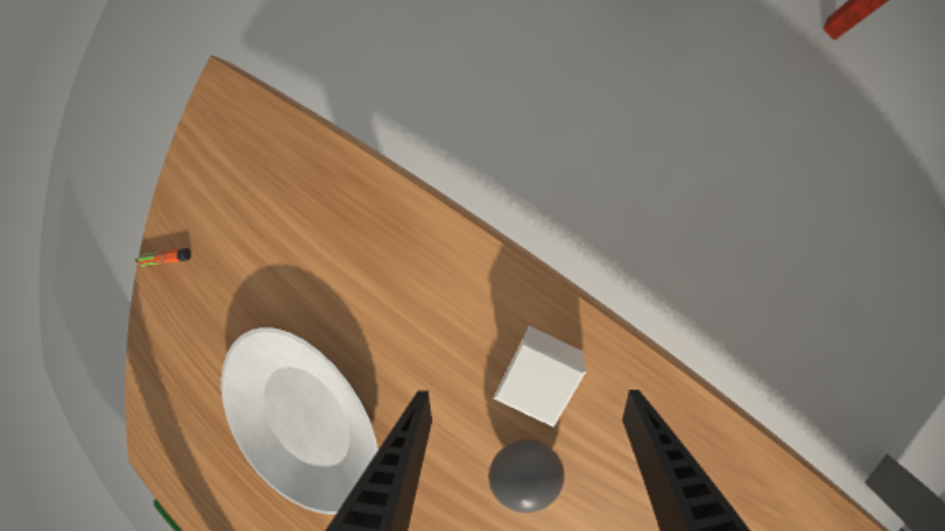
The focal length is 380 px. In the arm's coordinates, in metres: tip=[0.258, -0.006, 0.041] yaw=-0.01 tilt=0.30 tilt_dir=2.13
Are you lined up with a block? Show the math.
Block: pixel (541, 377)
Going straight down, the gripper lands at: (538, 372)
Gap right in the picture: about 0.002 m
Gap up in the picture: about -0.003 m
Picture right, in the arm's axes = (cos(yaw), sin(yaw)) = (cos(-0.01), sin(-0.01)) = (1.000, -0.010)
Picture up, in the arm's axes = (-sin(yaw), cos(yaw)) = (0.010, 1.000)
Move = gap right * picture right + gap up * picture up = 0.002 * (1.000, -0.010) + (-0.003) * (0.010, 1.000) = (0.002, -0.003) m
New position = tip + move = (0.258, -0.006) + (0.002, -0.003) = (0.260, -0.009) m
Distance to move = sqrt(0.002^2 + (-0.003)^2) = 0.004 m
Lined up (within 0.02 m)? 0.004 < 0.02, so yes
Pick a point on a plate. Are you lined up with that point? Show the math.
Plate: pixel (296, 418)
Going straight down, the gripper lands at: (538, 372)
Gap right in the picture: about -0.174 m
Gap up in the picture: about -0.067 m
Picture right, in the arm's axes = (cos(yaw), sin(yaw)) = (cos(-0.01), sin(-0.01)) = (1.000, -0.010)
Picture up, in the arm's axes = (-sin(yaw), cos(yaw)) = (0.010, 1.000)
Move = gap right * picture right + gap up * picture up = -0.174 * (1.000, -0.010) + (-0.067) * (0.010, 1.000) = (-0.175, -0.065) m
New position = tip + move = (0.258, -0.006) + (-0.175, -0.065) = (0.083, -0.071) m
Distance to move = sqrt((-0.175)^2 + (-0.065)^2) = 0.187 m
Lined up (within 0.02 m)? 0.187 >= 0.02, so no
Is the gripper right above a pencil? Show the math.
Pencil: pixel (165, 257)
Going straight down, the gripper lands at: (538, 372)
Gap right in the picture: about -0.326 m
Gap up in the picture: about 0.055 m
Picture right, in the arm's axes = (cos(yaw), sin(yaw)) = (cos(-0.01), sin(-0.01)) = (1.000, -0.010)
Picture up, in the arm's axes = (-sin(yaw), cos(yaw)) = (0.010, 1.000)
Move = gap right * picture right + gap up * picture up = -0.326 * (1.000, -0.010) + 0.055 * (0.010, 1.000) = (-0.325, 0.058) m
New position = tip + move = (0.258, -0.006) + (-0.325, 0.058) = (-0.067, 0.052) m
Distance to move = sqrt((-0.325)^2 + 0.058^2) = 0.330 m
Lined up (within 0.02 m)? 0.330 >= 0.02, so no
